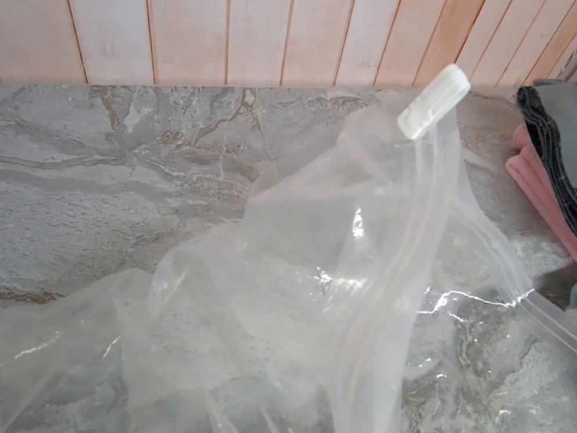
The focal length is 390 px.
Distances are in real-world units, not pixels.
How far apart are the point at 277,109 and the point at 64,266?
9.99 inches

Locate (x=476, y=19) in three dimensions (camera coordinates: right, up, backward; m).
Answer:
(0.263, 0.253, -0.538)

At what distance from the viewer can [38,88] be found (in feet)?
1.360

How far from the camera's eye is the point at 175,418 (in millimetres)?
259

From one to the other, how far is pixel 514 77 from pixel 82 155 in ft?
2.101

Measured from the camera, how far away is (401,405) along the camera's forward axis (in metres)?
0.281

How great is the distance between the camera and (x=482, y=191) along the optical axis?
1.471ft

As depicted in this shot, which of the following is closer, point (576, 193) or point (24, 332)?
point (24, 332)

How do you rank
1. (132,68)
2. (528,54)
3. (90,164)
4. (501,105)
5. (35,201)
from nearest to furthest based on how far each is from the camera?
1. (35,201)
2. (90,164)
3. (132,68)
4. (501,105)
5. (528,54)

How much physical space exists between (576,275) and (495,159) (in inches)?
6.79

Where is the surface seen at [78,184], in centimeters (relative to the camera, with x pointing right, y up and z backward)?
(-16.4, 2.0, -35.7)

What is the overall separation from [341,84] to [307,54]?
6.7 centimetres

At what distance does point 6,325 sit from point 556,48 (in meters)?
0.793

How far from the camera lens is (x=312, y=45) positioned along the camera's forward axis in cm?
49.4

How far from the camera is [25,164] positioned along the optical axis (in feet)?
1.186

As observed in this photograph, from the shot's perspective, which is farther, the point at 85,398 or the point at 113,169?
the point at 113,169

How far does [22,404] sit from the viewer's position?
25.6 centimetres

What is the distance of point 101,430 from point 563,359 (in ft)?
1.275

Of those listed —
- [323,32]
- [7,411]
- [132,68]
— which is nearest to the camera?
[7,411]

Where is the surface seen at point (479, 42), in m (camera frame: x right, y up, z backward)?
(0.284, 0.237, -0.567)

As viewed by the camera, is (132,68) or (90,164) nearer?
(90,164)

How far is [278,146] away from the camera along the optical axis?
42.6 centimetres

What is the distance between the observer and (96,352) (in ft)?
0.915
